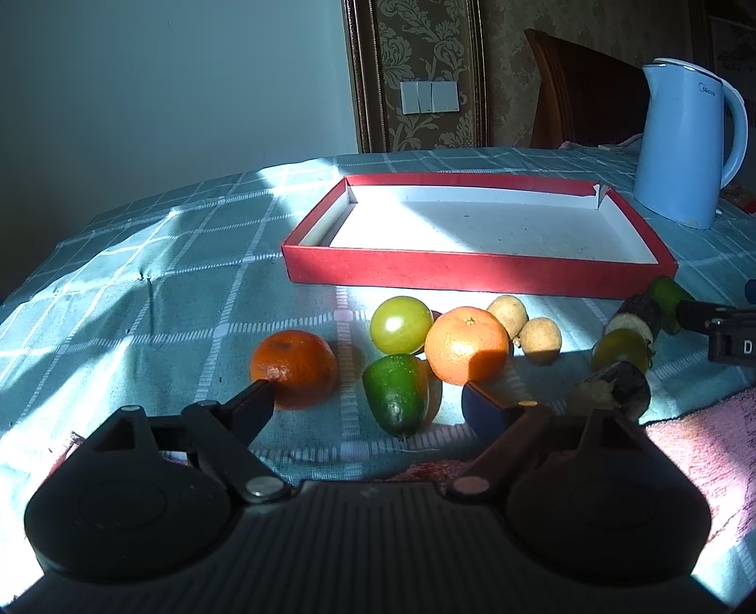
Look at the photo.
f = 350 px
<question>please estimate depth for the green fruit at column 395, row 382
Roughly is fine. Tell me briefly.</question>
<answer>I'd estimate 16 cm.</answer>
<question>With the gripper opened to 1 cm, will the green fruit at column 395, row 382 fit between the fingers? Write 1 for yes and 0 for no.</question>
<answer>0</answer>
